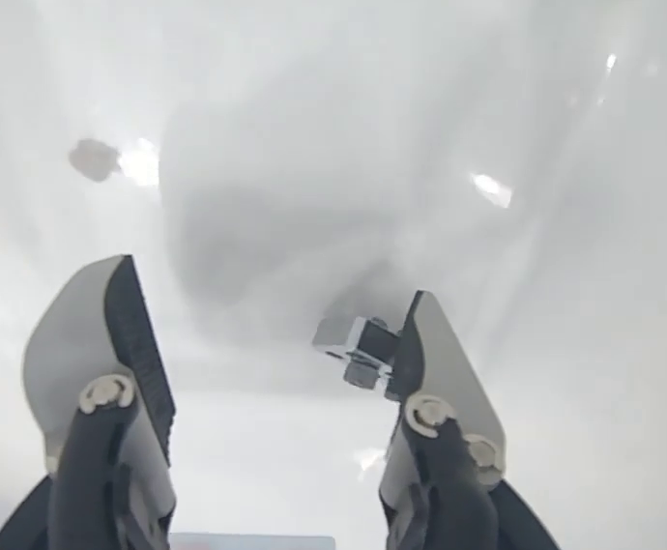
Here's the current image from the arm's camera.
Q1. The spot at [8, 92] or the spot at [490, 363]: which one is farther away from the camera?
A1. That's the spot at [490, 363].

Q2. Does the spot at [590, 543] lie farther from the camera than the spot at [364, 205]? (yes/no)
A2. Yes.

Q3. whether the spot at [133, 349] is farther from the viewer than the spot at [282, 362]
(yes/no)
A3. No.

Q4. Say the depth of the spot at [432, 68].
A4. Roughly 4.4 in from the viewpoint.

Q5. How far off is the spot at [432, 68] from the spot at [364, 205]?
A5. Looks like 1.4 in.

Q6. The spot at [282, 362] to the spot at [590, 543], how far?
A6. Around 8.6 in, point to point.

